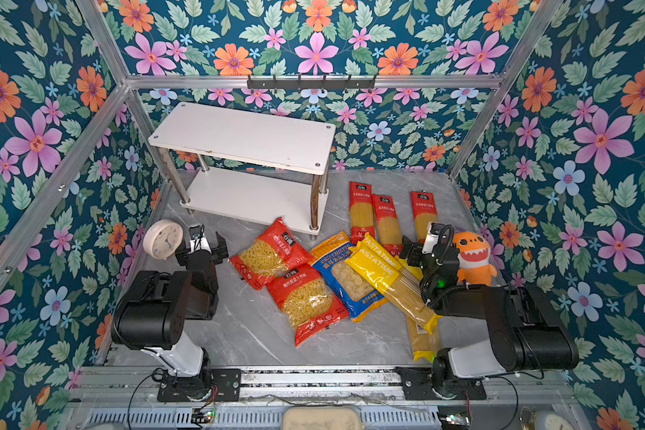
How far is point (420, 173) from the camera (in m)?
1.245
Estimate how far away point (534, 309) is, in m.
0.503
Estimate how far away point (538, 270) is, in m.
0.853
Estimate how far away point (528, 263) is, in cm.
89.0
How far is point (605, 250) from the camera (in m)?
0.669
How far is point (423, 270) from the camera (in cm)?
80.9
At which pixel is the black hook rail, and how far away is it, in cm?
(275, 83), 93.9 cm
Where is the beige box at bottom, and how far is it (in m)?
(302, 417), 0.678 m
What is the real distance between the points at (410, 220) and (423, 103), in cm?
40.9
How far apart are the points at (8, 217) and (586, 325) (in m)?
1.298
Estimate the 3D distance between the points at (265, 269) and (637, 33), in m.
0.995
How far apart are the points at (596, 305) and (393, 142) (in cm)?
73.5
